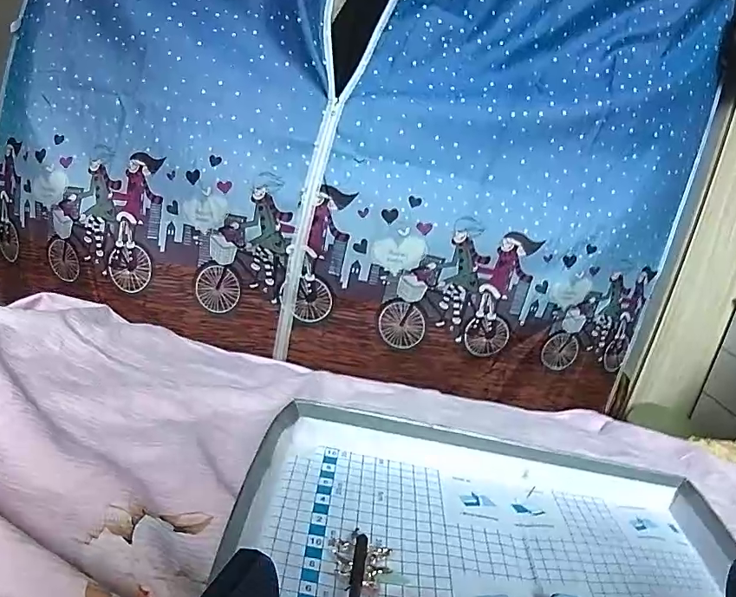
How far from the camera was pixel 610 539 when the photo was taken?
333 millimetres

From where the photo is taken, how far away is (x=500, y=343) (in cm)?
105.3

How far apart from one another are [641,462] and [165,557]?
1.506 ft

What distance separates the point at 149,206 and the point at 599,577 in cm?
95.0

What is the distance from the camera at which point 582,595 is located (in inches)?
10.86

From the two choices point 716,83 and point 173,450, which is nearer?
point 173,450

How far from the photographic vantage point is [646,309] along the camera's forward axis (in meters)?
1.129

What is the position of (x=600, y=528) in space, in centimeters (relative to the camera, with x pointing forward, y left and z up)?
(34.7, -17.3, -17.3)

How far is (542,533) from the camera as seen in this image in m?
0.334

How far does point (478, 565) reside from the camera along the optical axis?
294 millimetres

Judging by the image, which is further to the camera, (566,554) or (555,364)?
(555,364)

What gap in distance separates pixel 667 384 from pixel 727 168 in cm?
57.6

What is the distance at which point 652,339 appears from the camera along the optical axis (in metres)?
1.149

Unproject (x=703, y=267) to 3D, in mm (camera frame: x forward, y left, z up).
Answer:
(1097, -789, 105)

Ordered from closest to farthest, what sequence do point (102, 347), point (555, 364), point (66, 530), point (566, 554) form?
point (66, 530) → point (566, 554) → point (102, 347) → point (555, 364)

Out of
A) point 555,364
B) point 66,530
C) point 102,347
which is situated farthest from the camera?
point 555,364

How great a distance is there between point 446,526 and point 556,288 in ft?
2.600

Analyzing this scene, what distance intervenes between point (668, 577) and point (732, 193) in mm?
1091

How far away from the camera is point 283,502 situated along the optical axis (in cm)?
32.0

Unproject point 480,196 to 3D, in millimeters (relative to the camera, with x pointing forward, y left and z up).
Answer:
(960, -200, 192)

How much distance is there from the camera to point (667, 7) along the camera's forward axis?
0.879 metres

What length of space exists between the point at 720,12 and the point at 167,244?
4.115 ft

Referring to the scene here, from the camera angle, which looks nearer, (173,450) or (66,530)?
(66,530)
